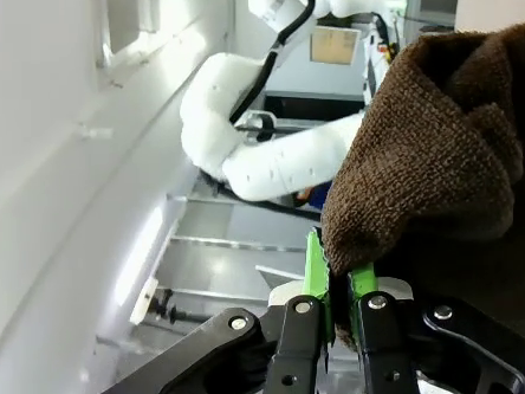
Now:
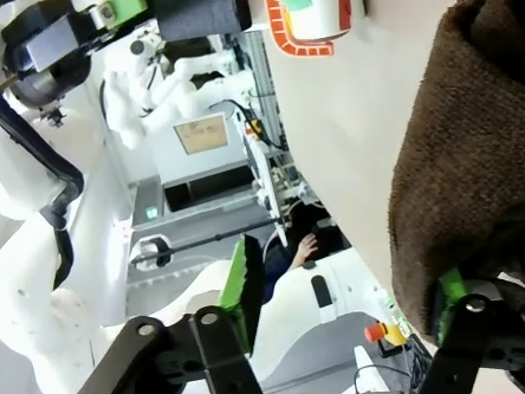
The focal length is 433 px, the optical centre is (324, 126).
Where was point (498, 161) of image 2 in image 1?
moved
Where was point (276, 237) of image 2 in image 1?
hidden
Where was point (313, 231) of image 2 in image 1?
hidden
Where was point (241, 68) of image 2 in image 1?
out of view
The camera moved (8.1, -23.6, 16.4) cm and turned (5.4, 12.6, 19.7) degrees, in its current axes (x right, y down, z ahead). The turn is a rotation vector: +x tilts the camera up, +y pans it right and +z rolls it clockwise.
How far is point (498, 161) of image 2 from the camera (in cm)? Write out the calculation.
In image 1: it moved, so can't triangulate
Depth ≈ 11.8 cm
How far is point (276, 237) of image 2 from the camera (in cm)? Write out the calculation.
In image 1: hidden, so can't triangulate
Depth ≈ 261.8 cm
